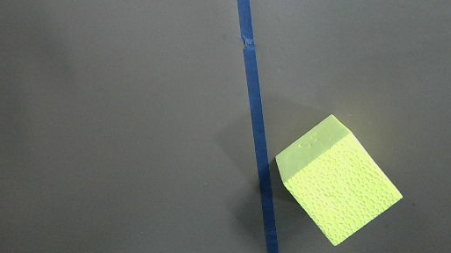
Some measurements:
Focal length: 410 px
The yellow cube at (330,173) — how wide is it in reality (cm)? No need to be exact. Reply in plain English.
The yellow cube at (330,173) measures 8 centimetres across.

